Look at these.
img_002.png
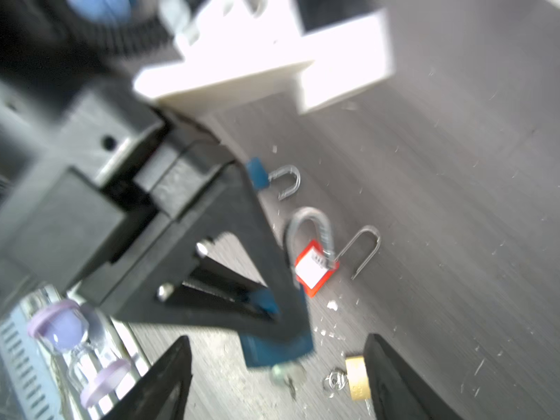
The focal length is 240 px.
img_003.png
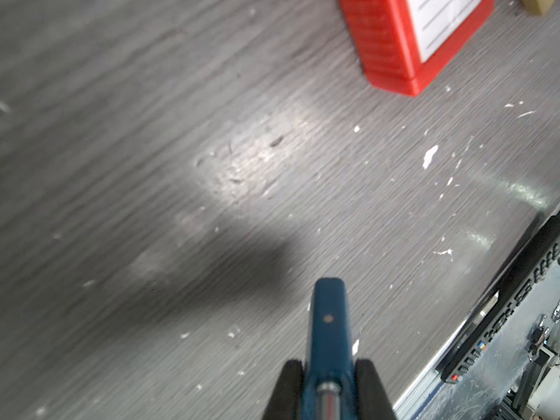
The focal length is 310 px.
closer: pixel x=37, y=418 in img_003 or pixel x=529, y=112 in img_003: pixel x=37, y=418 in img_003
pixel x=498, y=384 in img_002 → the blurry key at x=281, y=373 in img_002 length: 8.5 inches
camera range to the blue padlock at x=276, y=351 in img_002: 4.7 inches
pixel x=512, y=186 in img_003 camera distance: 7.6 inches
